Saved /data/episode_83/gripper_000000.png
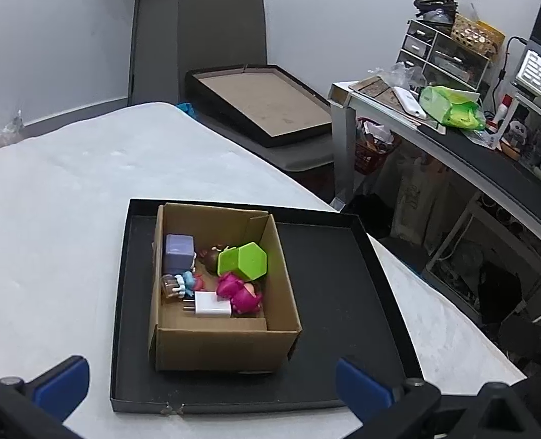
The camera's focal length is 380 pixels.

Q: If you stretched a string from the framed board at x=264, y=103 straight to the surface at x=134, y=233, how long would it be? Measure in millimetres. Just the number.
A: 651
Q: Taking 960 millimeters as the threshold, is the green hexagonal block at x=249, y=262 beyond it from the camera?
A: no
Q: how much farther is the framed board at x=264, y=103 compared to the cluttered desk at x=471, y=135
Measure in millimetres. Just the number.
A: 365
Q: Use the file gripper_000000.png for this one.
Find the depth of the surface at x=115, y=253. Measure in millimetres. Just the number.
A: 508
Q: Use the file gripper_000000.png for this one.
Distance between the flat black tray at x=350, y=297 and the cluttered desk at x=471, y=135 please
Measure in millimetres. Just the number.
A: 439
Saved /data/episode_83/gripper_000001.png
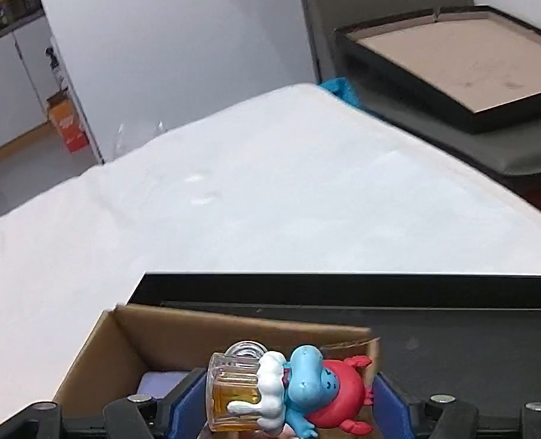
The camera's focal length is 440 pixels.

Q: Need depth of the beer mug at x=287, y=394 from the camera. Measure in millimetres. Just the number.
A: 117
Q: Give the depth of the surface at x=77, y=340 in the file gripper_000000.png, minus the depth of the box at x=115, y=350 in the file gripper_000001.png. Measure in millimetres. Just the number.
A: 157
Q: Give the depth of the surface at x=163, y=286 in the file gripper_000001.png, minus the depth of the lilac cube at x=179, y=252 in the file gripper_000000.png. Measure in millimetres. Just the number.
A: -114
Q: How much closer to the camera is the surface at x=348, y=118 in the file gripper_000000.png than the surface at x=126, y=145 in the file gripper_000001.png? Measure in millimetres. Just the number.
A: 668
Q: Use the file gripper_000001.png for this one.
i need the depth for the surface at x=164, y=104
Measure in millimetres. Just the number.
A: 1511
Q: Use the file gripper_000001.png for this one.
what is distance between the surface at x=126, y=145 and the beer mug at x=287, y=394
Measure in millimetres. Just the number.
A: 1384
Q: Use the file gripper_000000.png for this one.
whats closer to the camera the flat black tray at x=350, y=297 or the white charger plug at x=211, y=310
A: white charger plug
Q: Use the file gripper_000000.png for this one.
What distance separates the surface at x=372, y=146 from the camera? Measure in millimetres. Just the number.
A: 961
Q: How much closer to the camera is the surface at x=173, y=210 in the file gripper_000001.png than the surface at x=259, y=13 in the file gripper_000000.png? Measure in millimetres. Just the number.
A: 652
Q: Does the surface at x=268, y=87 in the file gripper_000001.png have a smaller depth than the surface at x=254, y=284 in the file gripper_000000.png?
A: no
